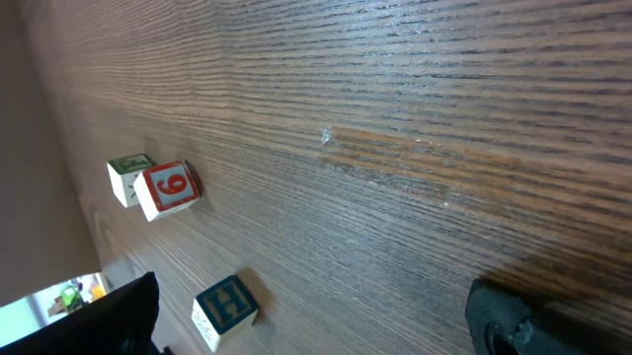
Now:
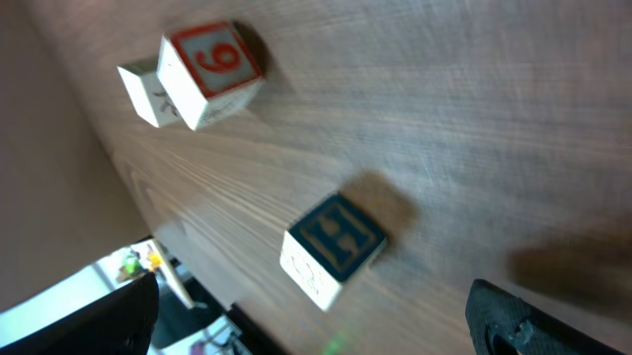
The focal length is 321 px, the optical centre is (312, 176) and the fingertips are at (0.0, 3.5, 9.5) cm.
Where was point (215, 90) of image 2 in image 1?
[166, 205]
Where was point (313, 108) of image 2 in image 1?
[223, 223]
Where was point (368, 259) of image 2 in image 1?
[244, 321]
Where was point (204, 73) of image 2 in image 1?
[161, 194]
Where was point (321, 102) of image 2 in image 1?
[227, 222]
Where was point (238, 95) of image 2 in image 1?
[182, 206]
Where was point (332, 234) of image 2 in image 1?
[223, 302]
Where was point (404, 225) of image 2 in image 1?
[266, 303]
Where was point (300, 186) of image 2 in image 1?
[216, 265]
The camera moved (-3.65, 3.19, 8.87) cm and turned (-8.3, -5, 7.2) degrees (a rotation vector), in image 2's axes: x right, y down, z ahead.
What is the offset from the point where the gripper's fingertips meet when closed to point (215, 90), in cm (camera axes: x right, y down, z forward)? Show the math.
Match in image 1: (166, 205)
Lens distortion: small
With the camera's turn undone = (166, 205) rotated by (8.3, 5, -7.2) degrees = (201, 174)
Disparity in y = 174 - 90 = 84 px
Pixels from centre = 174 - 176 = -2 px
Depth = (focal length * move down - pixels from centre * move ahead) / disparity = (321 * 3.19 - (-2) * 8.87) / 84 = (1023.99 - (-17.74)) / 84 = 1041.73 / 84 = 12.4 cm
Right of the camera = (x - centre x) * depth / focal length = (215 - 312) * 12.4 / 321 = -3.7 cm
Down from the camera = (y - centre y) * depth / focal length = (90 - 176) * 12.4 / 321 = -3.3 cm
From the fingertips = (right, down, depth) - fingertips = (-3.7, -3.3, 12.4) - (0.0, 3.5, 9.5) = (-3.7, -6.8, 2.9) cm
Between the fingers? no
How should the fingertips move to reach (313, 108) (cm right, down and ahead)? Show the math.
Match in image 1: (223, 223)
Lens distortion: small
With the camera's turn undone = (223, 223) rotated by (8.3, 5, -7.2) degrees = (257, 184)
Disparity in y = 184 - 108 = 76 px
Pixels from centre = 184 - 176 = 8 px
Depth = (focal length * move down - pixels from centre * move ahead) / disparity = (321 * 3.19 - 8 * 8.87) / 76 = (1023.99 - 70.96) / 76 = 953.03 / 76 = 12.5 cm
Right of the camera = (x - centre x) * depth / focal length = (313 - 312) * 12.5 / 321 = 0.0 cm
Down from the camera = (y - centre y) * depth / focal length = (108 - 176) * 12.5 / 321 = -2.6 cm
From the fingertips = (right, down, depth) - fingertips = (0.0, -2.6, 12.5) - (0.0, 3.5, 9.5) = (0.0, -6.1, 3.0) cm
Between the fingers? no
